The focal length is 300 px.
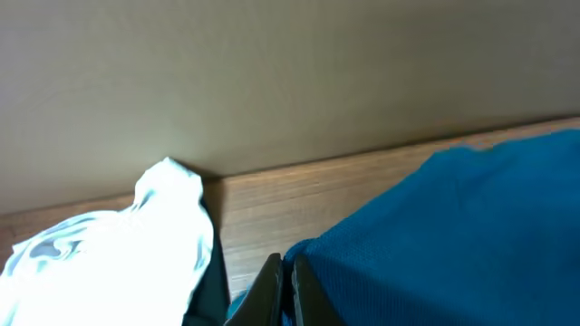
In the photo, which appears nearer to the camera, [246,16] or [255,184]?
[246,16]

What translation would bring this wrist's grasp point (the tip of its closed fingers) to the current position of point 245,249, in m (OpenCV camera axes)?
(-0.046, 0.055, 0.210)

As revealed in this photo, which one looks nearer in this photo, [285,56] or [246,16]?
[246,16]

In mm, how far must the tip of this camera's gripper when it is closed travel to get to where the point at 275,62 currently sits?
131

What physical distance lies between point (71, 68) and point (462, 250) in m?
0.310

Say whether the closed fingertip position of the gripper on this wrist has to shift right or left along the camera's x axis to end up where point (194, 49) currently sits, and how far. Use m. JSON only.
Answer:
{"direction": "left", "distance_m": 0.054}

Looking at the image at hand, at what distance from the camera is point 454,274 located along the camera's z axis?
23.6cm

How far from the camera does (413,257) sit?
0.798 ft

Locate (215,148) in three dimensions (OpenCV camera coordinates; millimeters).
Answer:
(-71, -15, 278)

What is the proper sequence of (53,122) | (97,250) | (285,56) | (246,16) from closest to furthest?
(246,16) → (285,56) → (53,122) → (97,250)

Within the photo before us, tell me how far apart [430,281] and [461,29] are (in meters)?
0.185

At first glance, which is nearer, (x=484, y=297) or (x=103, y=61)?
(x=103, y=61)

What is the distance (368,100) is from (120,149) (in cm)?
21.8

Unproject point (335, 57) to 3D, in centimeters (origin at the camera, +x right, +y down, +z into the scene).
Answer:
(2.8, -6.7, 18.5)

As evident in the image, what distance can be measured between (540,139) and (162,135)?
0.354 meters

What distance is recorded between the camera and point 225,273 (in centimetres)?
29.8

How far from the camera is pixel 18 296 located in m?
0.319

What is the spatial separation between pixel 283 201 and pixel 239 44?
188 mm

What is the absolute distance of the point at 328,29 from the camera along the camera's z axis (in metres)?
0.164

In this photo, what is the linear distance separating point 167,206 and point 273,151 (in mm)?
121

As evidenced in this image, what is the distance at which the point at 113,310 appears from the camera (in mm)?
285

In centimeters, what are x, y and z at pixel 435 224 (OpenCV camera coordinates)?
(12.8, 5.3, 25.8)

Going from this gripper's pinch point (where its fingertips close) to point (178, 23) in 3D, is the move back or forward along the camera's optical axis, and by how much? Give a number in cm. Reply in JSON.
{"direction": "forward", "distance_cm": 5.4}

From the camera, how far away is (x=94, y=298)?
294 millimetres

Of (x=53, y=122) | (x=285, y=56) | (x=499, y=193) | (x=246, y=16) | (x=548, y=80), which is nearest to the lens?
(x=246, y=16)

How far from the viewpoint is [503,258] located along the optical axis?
9.36 inches

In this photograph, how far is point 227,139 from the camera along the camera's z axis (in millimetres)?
264
